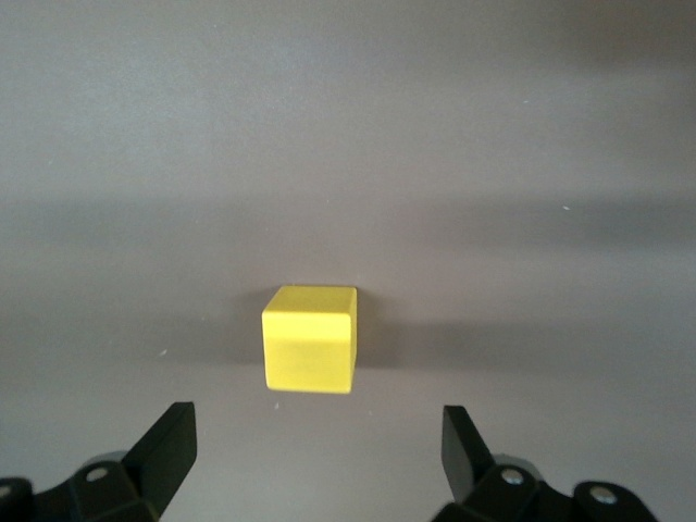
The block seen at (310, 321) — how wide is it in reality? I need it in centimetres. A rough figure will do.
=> approximately 5 cm
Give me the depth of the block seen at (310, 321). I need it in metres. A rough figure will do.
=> approximately 0.23 m
